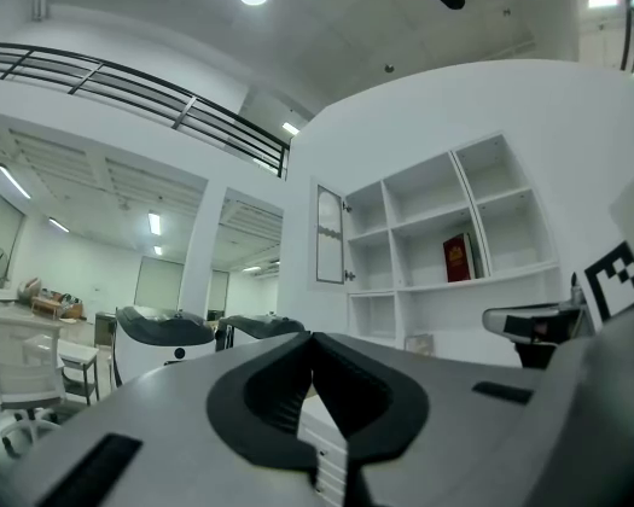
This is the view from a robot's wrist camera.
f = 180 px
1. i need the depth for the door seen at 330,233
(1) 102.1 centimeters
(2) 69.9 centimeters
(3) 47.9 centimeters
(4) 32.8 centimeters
(1) 102.1 centimeters
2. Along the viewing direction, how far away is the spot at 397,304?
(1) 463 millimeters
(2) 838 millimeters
(2) 838 millimeters
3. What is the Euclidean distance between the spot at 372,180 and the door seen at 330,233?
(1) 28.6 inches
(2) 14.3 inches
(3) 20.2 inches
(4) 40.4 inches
(1) 28.6 inches
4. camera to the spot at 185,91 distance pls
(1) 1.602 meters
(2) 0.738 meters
(1) 1.602 meters
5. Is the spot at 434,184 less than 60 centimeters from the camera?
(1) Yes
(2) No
(2) No
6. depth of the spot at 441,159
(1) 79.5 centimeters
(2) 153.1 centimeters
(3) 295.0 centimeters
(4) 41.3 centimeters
(1) 79.5 centimeters
